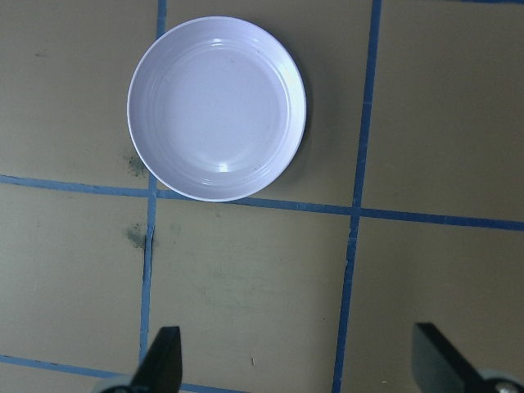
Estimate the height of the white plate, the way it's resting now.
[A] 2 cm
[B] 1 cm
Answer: [A]
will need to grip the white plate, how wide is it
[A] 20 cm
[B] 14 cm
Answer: [A]
